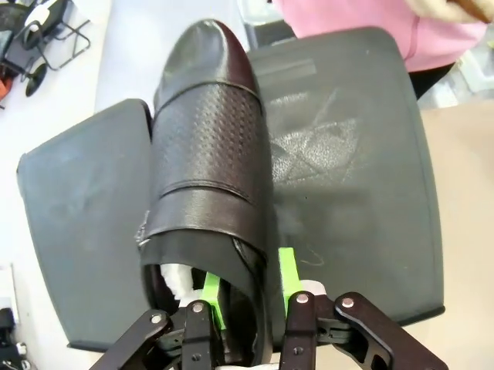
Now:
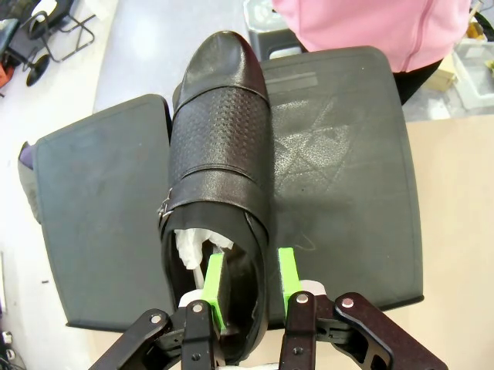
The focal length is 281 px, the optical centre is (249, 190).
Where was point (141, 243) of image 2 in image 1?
[132, 262]
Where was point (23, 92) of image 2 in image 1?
[22, 102]
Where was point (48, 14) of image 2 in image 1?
[41, 23]
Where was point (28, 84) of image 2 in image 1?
[28, 94]
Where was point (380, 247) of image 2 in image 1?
[397, 257]
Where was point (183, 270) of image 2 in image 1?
[171, 300]
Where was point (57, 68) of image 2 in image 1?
[55, 76]
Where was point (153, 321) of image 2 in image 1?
on the gripper
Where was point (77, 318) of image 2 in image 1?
[78, 338]
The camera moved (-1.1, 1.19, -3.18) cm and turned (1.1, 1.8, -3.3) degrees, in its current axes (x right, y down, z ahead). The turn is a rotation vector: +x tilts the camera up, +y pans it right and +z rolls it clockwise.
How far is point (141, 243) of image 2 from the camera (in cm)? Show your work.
Match in image 1: (132, 262)
Lens distortion: too large to triangulate
Estimated depth ≈ 26.8 cm
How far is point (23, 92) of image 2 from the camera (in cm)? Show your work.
Match in image 1: (22, 102)
Lens distortion: too large to triangulate
Estimated depth ≈ 193.0 cm
